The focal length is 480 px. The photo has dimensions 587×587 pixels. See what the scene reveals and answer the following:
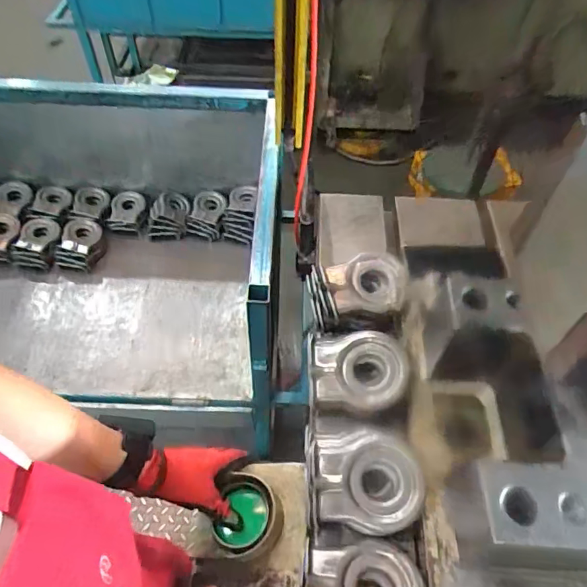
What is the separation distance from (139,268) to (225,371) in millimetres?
355

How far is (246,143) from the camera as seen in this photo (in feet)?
3.740

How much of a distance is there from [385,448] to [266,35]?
1553 mm

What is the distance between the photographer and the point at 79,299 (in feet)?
3.828

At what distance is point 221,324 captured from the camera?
1156mm

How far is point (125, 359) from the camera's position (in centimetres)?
112.7

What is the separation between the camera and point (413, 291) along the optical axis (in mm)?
555

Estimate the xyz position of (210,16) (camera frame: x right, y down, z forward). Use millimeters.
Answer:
(-273, -913, 1594)

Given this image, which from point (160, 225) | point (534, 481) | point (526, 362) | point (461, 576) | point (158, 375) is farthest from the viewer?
point (160, 225)

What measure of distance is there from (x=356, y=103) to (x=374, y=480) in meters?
2.083

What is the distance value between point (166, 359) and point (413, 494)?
754 millimetres

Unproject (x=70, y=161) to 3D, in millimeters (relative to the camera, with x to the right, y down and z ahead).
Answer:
(-552, -326, 1198)

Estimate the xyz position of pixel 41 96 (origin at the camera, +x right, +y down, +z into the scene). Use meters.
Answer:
(-0.514, -0.402, 0.987)

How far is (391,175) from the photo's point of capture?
96.56 inches

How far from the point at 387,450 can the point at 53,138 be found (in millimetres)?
1067

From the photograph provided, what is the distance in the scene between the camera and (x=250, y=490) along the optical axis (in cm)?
56.8

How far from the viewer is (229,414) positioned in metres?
1.054

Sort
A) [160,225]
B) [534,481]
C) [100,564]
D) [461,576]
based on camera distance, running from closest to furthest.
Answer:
[100,564] → [534,481] → [461,576] → [160,225]

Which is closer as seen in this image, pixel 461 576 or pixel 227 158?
pixel 461 576

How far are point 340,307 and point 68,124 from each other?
868 millimetres

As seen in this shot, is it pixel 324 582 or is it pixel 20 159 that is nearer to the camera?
pixel 324 582

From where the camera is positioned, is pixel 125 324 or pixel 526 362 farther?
pixel 125 324

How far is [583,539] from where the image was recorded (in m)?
0.343
